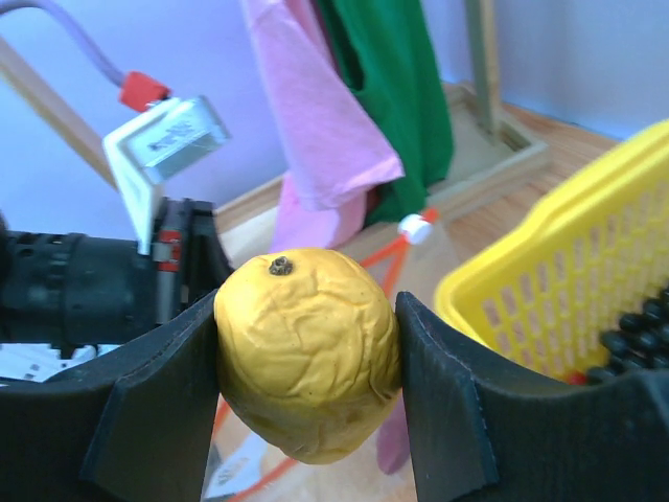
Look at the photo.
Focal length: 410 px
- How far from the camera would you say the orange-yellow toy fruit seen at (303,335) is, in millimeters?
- Roughly 108 millimeters
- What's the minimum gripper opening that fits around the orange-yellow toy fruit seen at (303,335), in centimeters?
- Roughly 5.3 centimeters
